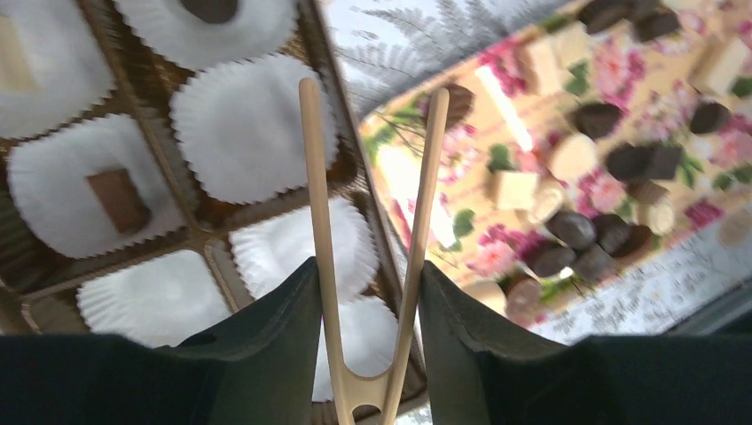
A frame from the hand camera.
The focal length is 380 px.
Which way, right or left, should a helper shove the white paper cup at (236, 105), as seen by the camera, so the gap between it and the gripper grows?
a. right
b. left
b
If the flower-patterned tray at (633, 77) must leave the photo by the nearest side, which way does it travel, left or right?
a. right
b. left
a
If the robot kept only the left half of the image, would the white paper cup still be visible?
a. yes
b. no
a
